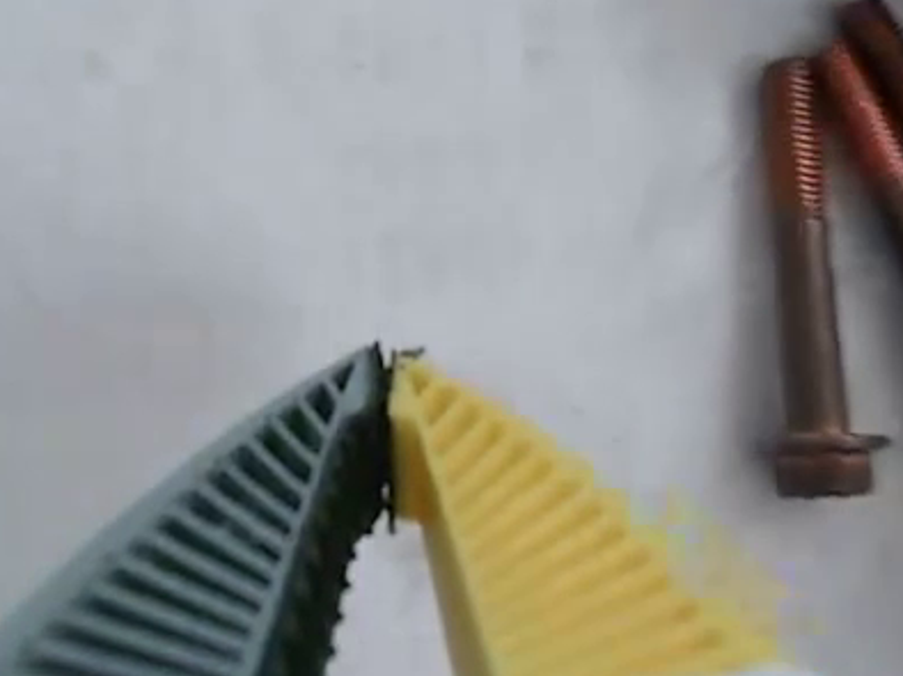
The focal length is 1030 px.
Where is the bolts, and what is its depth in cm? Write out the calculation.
Location: (814, 276)
Edge pixels: (818, 114), (829, 495)
Span in the image = √((829 - 818)² + (495 - 114)²) = 381 px
Physical span ≈ 6.7 cm
Depth = focal length · physical span / span in the image = 1030 · 6.7 / 381 = 18.1 cm
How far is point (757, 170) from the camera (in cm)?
18.8
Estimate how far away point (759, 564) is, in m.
0.175
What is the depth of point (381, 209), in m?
0.181
